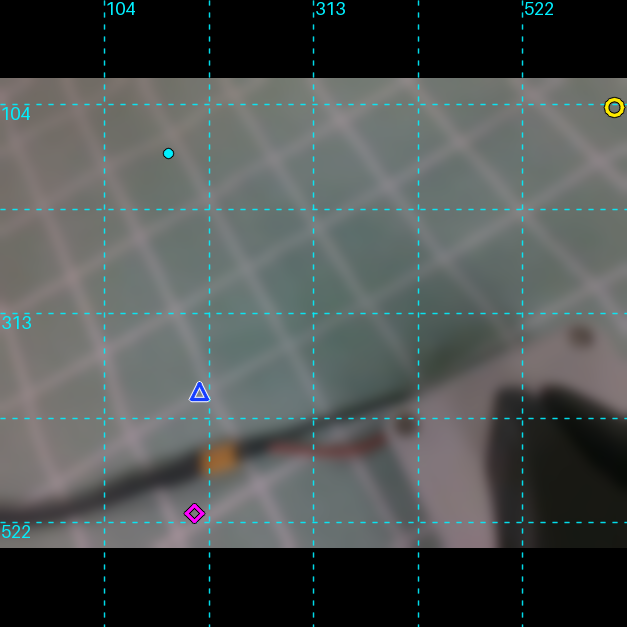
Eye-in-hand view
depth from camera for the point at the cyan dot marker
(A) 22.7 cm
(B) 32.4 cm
B
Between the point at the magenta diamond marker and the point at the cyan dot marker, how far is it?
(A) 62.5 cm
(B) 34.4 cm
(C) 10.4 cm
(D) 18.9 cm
D
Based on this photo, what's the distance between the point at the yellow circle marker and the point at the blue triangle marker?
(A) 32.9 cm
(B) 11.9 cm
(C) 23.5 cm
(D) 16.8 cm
C
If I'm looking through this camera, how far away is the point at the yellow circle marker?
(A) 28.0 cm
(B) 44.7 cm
A
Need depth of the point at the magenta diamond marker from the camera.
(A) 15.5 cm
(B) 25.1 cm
B
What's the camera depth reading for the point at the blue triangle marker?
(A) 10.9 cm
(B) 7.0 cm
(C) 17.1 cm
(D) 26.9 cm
D
